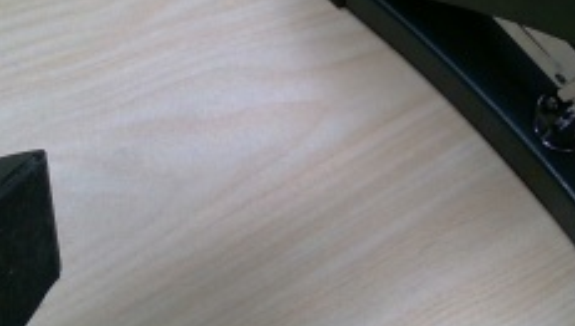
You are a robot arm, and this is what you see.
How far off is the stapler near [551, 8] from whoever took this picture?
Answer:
15.2 cm, roughly.
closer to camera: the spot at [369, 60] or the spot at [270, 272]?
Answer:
The spot at [270, 272] sits closer.
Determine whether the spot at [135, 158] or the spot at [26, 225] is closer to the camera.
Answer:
The spot at [26, 225].
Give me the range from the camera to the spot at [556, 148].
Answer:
18.5 cm from the camera.
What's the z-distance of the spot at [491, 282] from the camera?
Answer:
18.1 cm from the camera.
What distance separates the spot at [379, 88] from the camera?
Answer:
19.7 cm, roughly.
